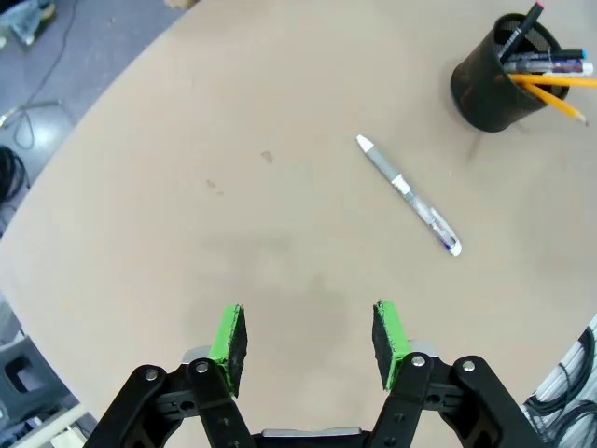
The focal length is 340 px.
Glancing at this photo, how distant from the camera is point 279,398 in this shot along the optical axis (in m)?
0.308

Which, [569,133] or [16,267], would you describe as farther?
[16,267]

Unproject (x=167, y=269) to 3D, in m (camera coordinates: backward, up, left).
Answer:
(-0.309, -0.039, 0.126)

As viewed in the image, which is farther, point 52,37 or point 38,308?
point 52,37

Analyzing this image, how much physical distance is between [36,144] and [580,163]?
1822mm

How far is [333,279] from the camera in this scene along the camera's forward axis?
30.2cm

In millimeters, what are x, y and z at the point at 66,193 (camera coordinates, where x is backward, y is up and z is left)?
(-312, 39, 256)

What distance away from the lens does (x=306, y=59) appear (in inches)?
11.75

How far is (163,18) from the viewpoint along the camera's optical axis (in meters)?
1.167

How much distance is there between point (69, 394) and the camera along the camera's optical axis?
1097 mm

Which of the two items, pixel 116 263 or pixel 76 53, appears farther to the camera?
pixel 76 53

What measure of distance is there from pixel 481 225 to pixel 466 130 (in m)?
0.094

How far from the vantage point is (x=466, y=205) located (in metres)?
0.294

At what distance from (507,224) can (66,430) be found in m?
1.305

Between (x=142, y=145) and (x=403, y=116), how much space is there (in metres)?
0.256

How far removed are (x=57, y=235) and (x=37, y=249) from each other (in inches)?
1.58

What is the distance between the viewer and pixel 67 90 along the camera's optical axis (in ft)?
3.934

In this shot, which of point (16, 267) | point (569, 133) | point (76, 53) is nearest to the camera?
point (569, 133)

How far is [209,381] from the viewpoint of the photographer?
0.093 meters

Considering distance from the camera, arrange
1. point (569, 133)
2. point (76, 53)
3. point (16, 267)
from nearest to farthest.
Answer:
point (569, 133), point (16, 267), point (76, 53)

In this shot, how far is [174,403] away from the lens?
9.3 centimetres

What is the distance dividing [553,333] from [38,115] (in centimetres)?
189.5

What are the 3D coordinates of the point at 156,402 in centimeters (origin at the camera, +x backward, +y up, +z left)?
(-8.9, -5.4, 4.4)
